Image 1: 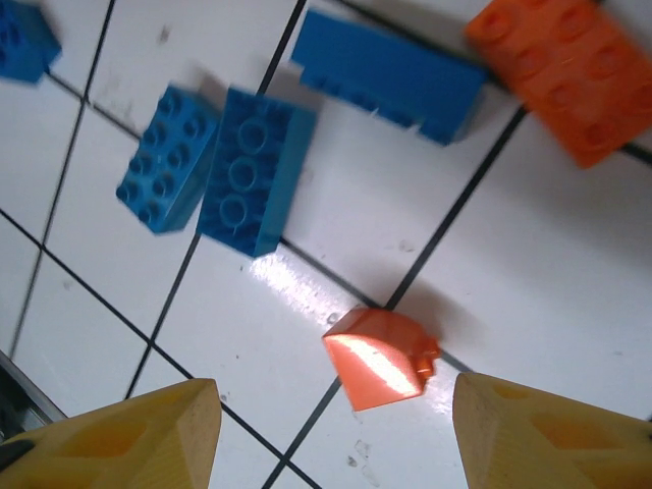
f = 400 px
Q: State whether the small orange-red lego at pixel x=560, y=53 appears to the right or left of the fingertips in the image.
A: right
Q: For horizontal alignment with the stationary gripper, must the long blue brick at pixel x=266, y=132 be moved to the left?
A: Nope
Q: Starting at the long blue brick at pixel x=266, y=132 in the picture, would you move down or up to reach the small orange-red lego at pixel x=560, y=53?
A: up
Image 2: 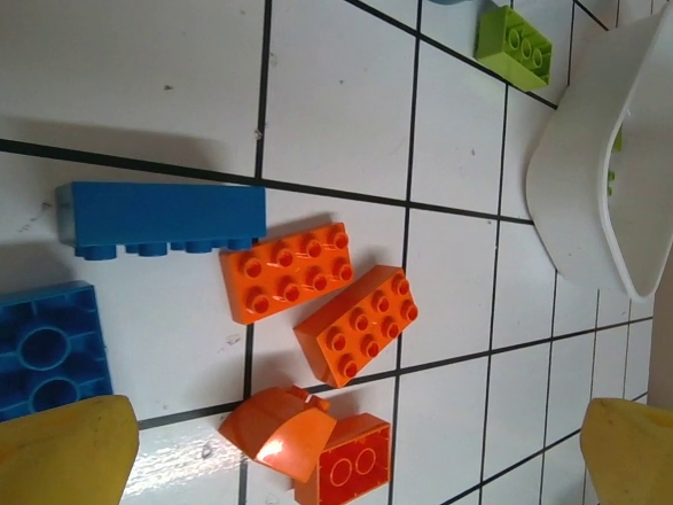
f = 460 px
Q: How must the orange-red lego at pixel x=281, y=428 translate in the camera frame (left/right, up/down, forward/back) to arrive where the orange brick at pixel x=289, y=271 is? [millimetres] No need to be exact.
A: 0 to the right / 62 up / 24 forward
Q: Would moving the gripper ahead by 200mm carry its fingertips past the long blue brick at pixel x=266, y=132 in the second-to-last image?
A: Yep
